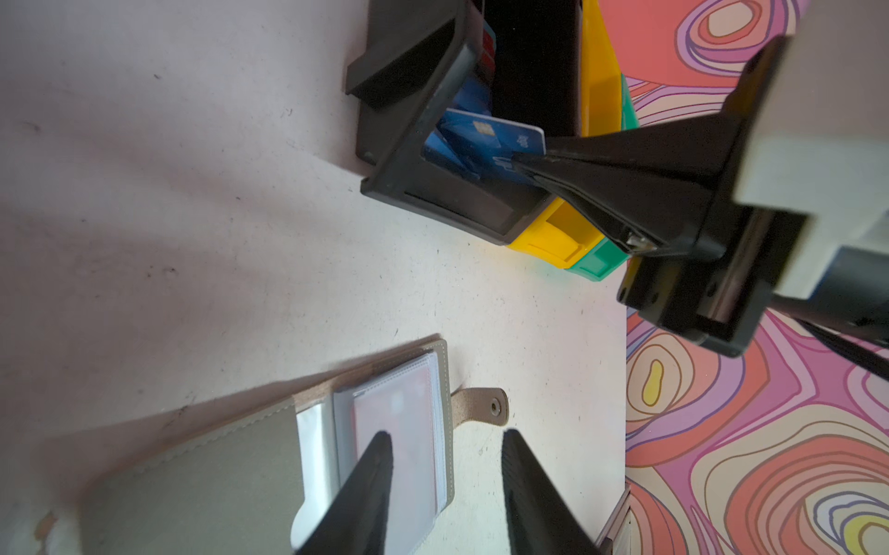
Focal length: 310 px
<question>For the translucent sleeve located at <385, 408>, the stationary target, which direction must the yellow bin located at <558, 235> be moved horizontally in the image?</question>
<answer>left</answer>
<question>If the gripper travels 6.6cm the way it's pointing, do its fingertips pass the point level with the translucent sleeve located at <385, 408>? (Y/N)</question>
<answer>Y</answer>
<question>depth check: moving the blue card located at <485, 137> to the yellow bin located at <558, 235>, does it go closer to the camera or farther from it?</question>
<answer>farther</answer>
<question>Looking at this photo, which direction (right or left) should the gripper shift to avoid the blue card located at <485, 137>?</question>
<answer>left</answer>
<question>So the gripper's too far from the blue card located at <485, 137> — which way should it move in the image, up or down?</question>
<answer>up</answer>
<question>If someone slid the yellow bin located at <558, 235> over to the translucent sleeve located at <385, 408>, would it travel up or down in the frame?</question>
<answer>down</answer>
